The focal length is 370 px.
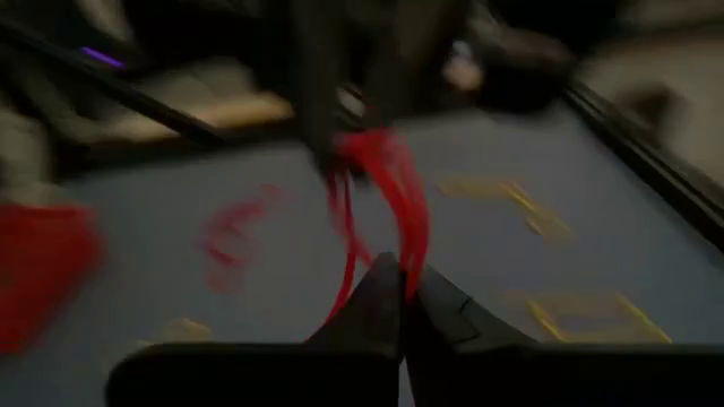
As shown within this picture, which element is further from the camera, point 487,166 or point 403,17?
point 487,166

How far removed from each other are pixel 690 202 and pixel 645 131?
0.129 metres

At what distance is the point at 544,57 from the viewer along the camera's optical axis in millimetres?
145

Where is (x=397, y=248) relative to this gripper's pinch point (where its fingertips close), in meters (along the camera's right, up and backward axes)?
(0.020, -0.021, -0.235)

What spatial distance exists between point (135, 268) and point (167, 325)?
9.7 cm

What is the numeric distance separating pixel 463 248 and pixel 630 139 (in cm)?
23.4

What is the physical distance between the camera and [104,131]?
24.12 inches

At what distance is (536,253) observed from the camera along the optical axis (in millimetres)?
315

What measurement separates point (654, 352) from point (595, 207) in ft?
1.193

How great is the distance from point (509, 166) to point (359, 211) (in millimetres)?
176

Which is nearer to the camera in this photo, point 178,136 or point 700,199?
point 700,199

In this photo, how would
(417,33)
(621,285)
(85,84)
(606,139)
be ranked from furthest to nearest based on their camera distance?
(85,84), (606,139), (621,285), (417,33)

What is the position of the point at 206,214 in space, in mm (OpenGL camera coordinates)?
(-182, -9, -422)

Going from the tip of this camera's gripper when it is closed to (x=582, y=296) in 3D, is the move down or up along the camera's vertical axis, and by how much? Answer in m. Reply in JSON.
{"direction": "down", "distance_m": 0.051}

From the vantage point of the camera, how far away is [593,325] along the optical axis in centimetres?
26.1

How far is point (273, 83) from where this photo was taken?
14.0 centimetres

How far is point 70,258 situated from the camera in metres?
0.374

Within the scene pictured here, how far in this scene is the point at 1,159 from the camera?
1.561ft

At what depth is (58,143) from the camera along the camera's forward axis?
0.529 m

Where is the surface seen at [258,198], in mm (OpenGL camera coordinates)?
(-124, 9, -431)

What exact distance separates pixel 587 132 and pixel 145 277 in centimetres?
51.4

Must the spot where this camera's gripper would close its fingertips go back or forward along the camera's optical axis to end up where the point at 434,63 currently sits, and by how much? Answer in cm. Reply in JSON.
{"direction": "forward", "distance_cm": 2.0}

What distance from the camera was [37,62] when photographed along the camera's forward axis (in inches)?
17.89

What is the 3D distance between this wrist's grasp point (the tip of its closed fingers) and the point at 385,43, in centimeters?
6.8

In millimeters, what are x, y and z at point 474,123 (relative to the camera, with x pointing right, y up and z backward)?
(145, 109, -488)

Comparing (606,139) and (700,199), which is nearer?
(700,199)

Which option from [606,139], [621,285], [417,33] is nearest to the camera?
[417,33]
